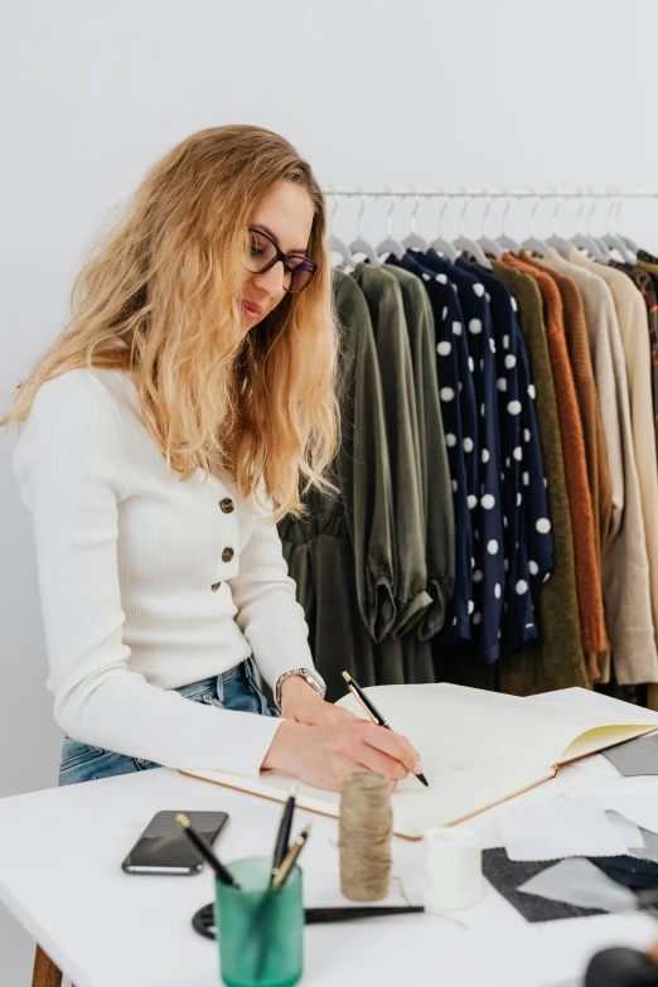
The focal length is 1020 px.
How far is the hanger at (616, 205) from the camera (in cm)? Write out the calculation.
Edges: (620, 191), (620, 261)
Physical span parallel to the image plane ≈ 16.6 cm
Span in pixels = 261 - 191 = 70 px
Depth = focal length × physical span / span in pixels = 1020 × 16.6 / 70 = 241.9 cm
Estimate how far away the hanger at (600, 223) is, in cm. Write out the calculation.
Edges: (602, 190), (602, 262)
Physical span parallel to the image plane ≈ 17.1 cm
Span in pixels = 262 - 190 = 72 px
Depth = focal length × physical span / span in pixels = 1020 × 17.1 / 72 = 242.2 cm
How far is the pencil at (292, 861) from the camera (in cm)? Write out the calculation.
Edges: (309, 833), (270, 888)
Physical span parallel to the image plane ≈ 4.7 cm
Span in pixels = √((309 - 270)² + (888 - 833)²) = 67 px
Depth = focal length × physical span / span in pixels = 1020 × 4.7 / 67 = 71.6 cm
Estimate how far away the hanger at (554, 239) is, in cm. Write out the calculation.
Edges: (556, 190), (551, 248)
Physical span parallel to the image plane ≈ 13.4 cm
Span in pixels = √((556 - 551)² + (248 - 190)²) = 58 px
Depth = focal length × physical span / span in pixels = 1020 × 13.4 / 58 = 235.7 cm
